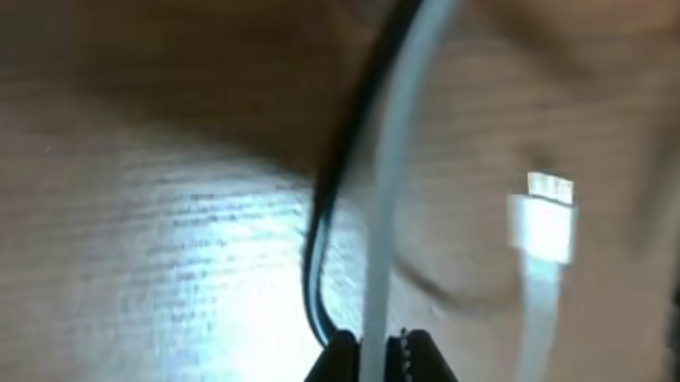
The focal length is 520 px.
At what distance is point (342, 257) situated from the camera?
0.414ft

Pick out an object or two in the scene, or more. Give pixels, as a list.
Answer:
- thin white cable (411, 79)
- thin black cable (316, 264)

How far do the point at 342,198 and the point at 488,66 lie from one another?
0.044 metres

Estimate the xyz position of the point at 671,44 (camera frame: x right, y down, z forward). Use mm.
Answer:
(79, -35, 117)

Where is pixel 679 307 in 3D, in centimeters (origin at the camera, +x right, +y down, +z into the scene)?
(10.7, 3.7, 15.6)

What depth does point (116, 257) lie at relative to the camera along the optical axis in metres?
0.116

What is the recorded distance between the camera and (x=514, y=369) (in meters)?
0.153

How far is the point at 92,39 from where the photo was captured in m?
0.097

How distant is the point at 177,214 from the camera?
4.50 inches

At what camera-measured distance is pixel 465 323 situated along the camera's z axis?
0.466 ft

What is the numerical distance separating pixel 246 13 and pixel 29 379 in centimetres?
9.7

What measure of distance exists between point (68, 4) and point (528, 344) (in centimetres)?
14.1

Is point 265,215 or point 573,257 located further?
point 573,257

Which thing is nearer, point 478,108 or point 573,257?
point 478,108

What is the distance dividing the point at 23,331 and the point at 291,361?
6.1cm

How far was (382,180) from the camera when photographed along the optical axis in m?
0.117

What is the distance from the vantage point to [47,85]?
3.92 inches
